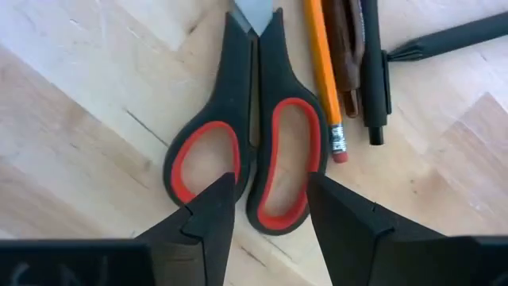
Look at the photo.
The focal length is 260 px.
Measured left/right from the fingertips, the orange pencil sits 0.020 m right.
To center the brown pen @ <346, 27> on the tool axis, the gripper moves 0.030 m right and 0.063 m up.
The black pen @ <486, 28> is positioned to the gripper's right.
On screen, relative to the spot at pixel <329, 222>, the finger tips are higher.
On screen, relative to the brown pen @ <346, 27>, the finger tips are lower.
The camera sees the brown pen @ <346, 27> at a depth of 0.110 m.
